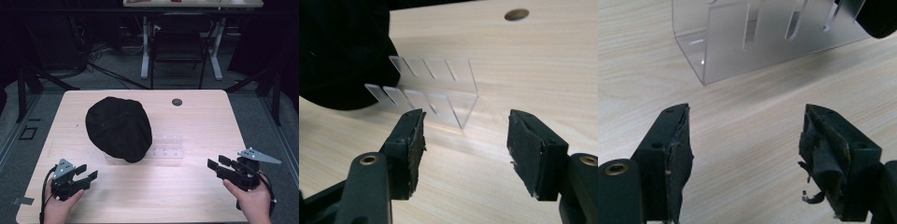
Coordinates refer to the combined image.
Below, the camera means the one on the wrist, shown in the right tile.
- camera-nearest of the rack @ (758, 25) and the surface at (894, 194): the surface at (894, 194)
- the surface at (793, 32) camera range: 20.9 cm
- the surface at (778, 6) depth (from camera): 17.5 cm
- the surface at (786, 49) depth estimate: 22.3 cm
- the surface at (826, 54) depth (from camera): 26.1 cm
- deeper object, the surface at (773, 148) vs the surface at (653, 176): the surface at (773, 148)
- 3D dist the rack @ (758, 25) to the surface at (778, 6): 1.8 cm
